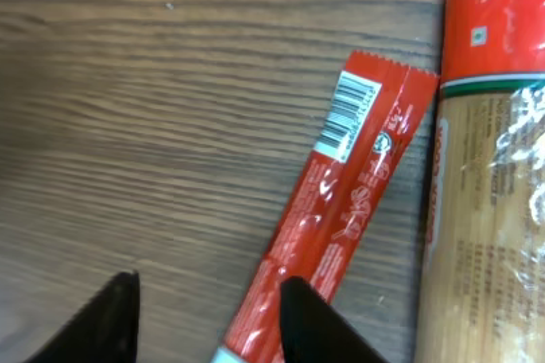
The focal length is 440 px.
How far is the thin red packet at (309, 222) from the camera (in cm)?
15.6
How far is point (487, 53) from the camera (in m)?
0.130
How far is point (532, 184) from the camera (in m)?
0.119
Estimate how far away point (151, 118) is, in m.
0.203
